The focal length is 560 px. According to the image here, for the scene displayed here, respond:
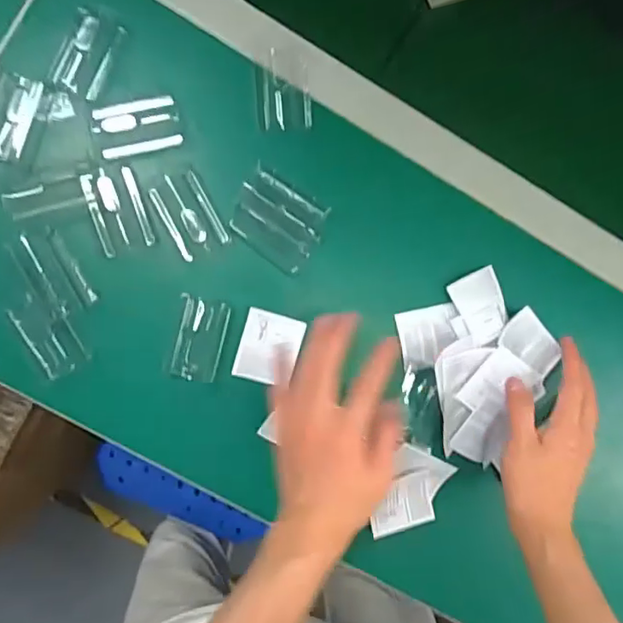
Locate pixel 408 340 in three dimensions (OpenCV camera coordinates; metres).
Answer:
(0.088, 0.026, 0.513)

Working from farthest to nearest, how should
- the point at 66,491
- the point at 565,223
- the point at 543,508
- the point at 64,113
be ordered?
the point at 66,491
the point at 565,223
the point at 64,113
the point at 543,508

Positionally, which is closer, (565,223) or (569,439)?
(569,439)

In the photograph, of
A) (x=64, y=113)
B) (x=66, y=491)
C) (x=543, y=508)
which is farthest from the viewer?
(x=66, y=491)

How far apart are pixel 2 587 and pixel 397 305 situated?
1.11 m

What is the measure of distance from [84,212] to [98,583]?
111.4 centimetres

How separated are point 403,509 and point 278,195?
0.30 metres

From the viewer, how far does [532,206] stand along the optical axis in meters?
0.53

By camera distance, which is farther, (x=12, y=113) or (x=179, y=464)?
(x=179, y=464)

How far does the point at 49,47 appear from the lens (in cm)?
46.4

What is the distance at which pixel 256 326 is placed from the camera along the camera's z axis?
19.58 inches

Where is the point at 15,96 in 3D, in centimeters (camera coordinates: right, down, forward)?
(-24.2, -17.6, 46.2)

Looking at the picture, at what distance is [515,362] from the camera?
0.49 m

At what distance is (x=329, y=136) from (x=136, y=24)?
0.19 m

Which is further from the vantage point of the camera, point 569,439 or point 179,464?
point 179,464

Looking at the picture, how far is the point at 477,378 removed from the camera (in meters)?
0.49

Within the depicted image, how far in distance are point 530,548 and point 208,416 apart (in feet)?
1.00

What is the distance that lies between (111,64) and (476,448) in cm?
45.7

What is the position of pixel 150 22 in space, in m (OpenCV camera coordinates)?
(-0.136, -0.245, 0.477)

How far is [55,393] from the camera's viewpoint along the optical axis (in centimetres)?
48.3

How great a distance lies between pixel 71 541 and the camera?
1.26 m

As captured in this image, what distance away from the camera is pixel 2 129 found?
0.46m

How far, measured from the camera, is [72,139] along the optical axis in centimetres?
46.5
